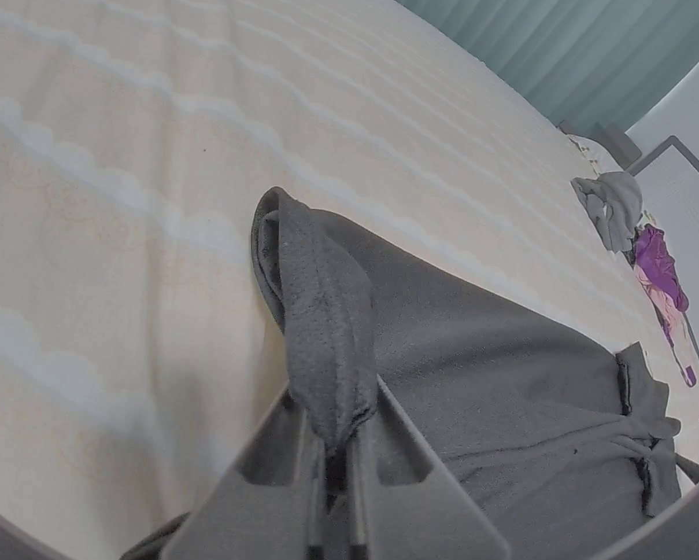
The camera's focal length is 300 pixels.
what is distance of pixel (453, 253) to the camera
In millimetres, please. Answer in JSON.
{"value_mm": 214}

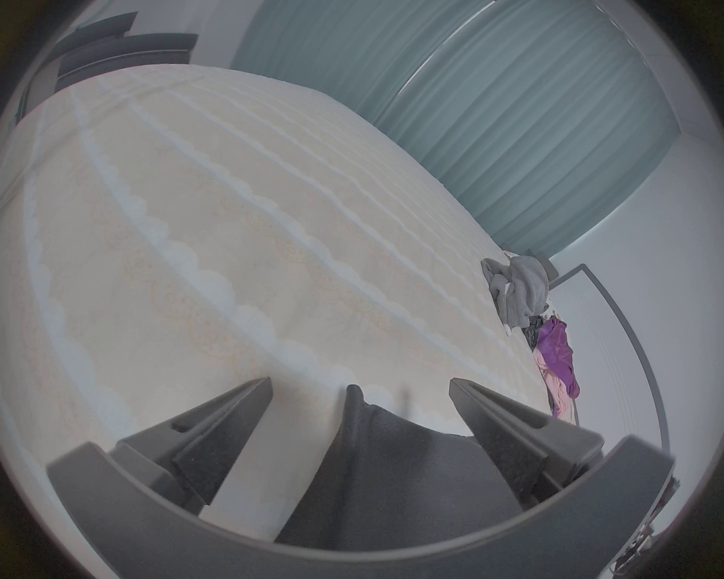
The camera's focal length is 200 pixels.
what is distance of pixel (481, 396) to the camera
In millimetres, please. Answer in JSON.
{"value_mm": 63}

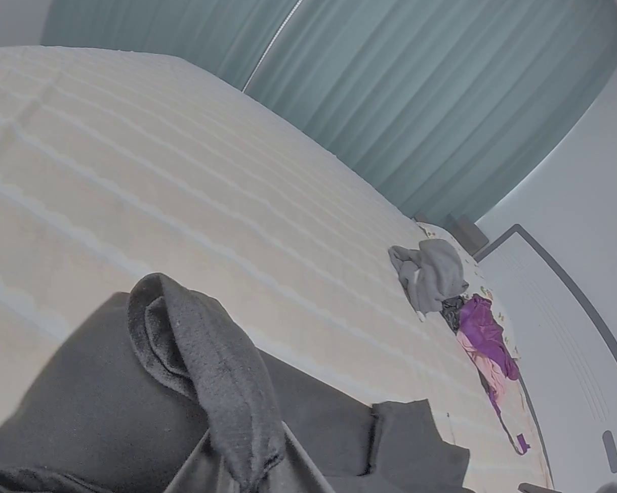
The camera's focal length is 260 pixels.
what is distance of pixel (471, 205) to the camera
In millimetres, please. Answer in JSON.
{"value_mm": 1706}

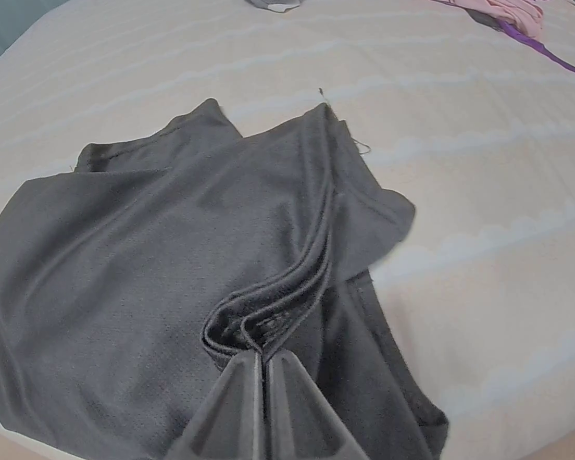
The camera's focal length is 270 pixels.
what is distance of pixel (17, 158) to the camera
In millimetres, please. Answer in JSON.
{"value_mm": 220}

